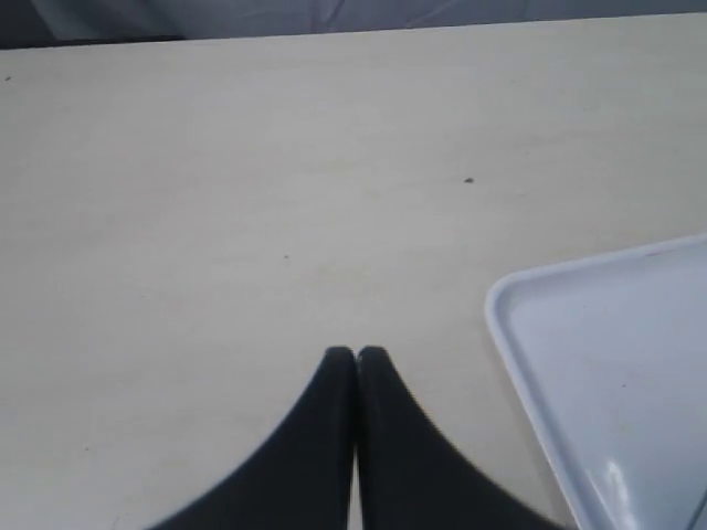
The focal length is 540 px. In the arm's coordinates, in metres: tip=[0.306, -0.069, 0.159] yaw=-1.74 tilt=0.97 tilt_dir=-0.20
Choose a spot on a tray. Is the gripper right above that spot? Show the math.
Tray: pixel (600, 337)
Going straight down, the gripper lands at: (333, 517)
Gap right in the image ≈ 0.158 m
Gap up in the image ≈ 0.100 m
Image right, in the arm's axes = (cos(yaw), sin(yaw)) = (cos(-1.74), sin(-1.74)) = (-0.168, -0.986)
Image up, in the arm's axes = (-sin(yaw), cos(yaw)) = (0.986, -0.168)
Move = gap right × image right + gap up × image up = 0.158 × (-0.168, -0.986) + 0.100 × (0.986, -0.168) = (0.072, -0.173) m
Goal = tip + move = (0.306, -0.069) + (0.072, -0.173) = (0.378, -0.242) m
Length of the move = √(0.072² + (-0.173)²) = 0.187 m
Lined up (within 0.02 m)? 0.187 ≥ 0.02, so no
